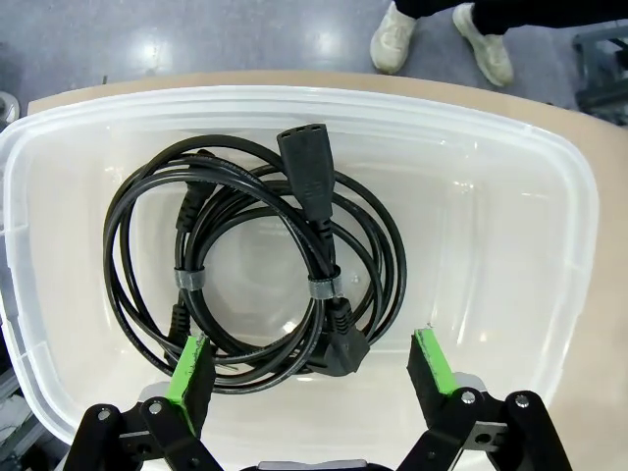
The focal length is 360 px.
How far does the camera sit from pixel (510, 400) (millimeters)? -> 86
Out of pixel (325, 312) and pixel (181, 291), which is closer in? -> pixel (325, 312)
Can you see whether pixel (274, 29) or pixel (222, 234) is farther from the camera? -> pixel (274, 29)
